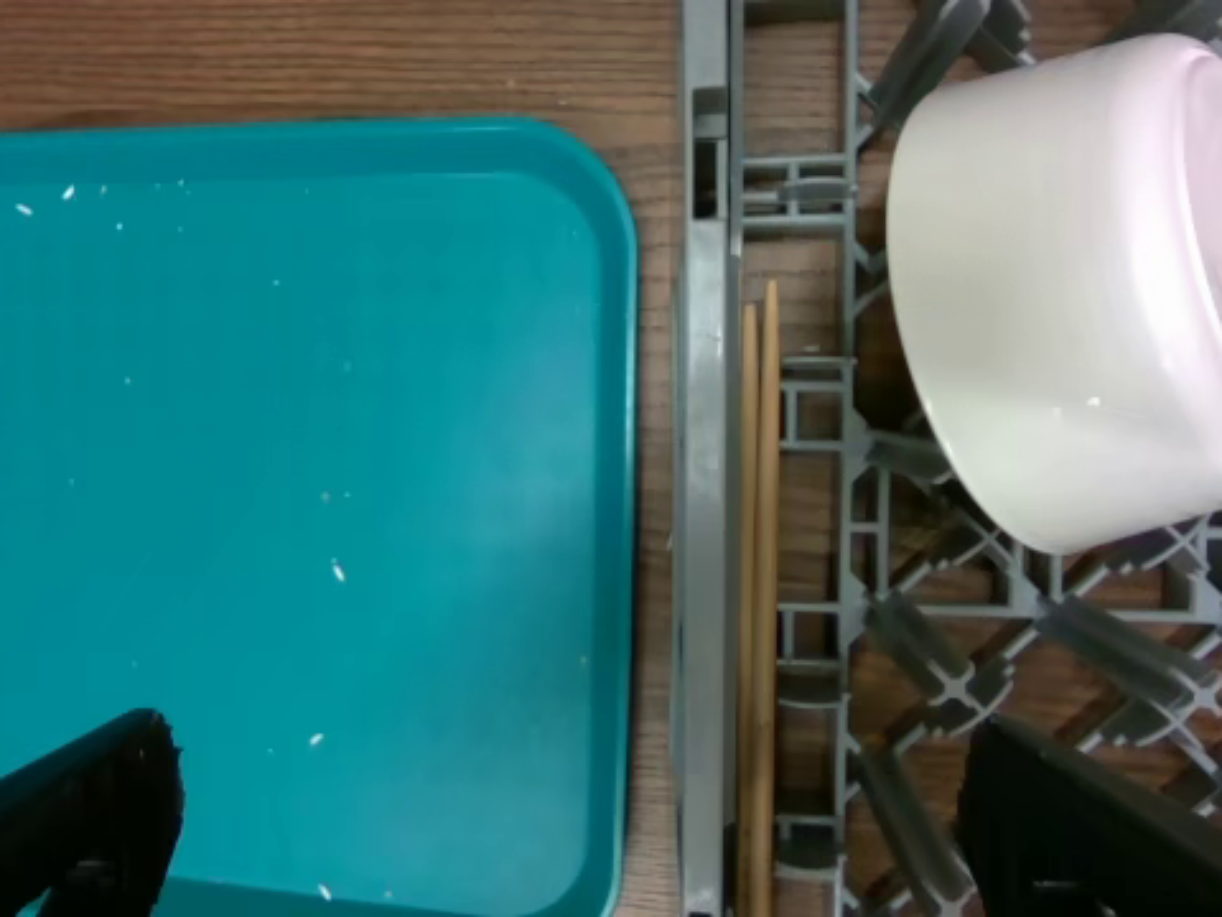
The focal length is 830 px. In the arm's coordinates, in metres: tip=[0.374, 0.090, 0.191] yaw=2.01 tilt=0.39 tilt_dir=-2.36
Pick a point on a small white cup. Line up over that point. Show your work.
Small white cup: at (1111, 304)
Where the gripper would land: (647, 521)
Gap right in the image: about 0.090 m
Gap up in the image: about 0.060 m
Image right, in the arm's axes = (cos(yaw), sin(yaw)) = (cos(2.01), sin(2.01)) = (-0.425, 0.905)
Image up, in the arm's axes = (-sin(yaw), cos(yaw)) = (-0.905, -0.425)
Move = gap right * image right + gap up * image up = 0.090 * (-0.425, 0.905) + 0.060 * (-0.905, -0.425) = (-0.093, 0.056) m
New position = tip + move = (0.374, 0.090) + (-0.093, 0.056) = (0.281, 0.146) m
Distance to move = sqrt((-0.093)^2 + 0.056^2) = 0.109 m
Already lined up (within 0.02 m)? 0.109 >= 0.02, so no
